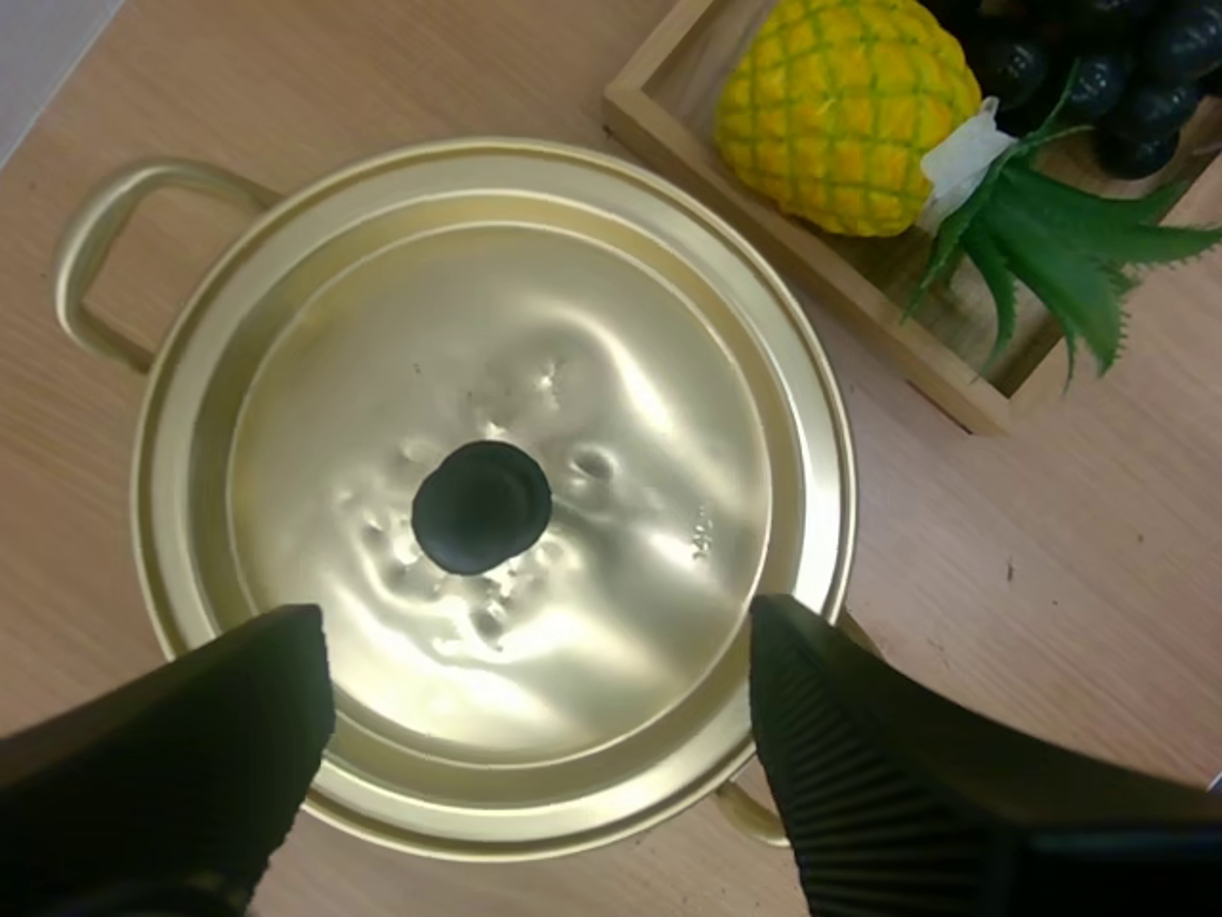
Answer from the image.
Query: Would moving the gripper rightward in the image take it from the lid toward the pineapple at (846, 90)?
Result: Yes
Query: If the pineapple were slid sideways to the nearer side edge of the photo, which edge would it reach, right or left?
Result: Right
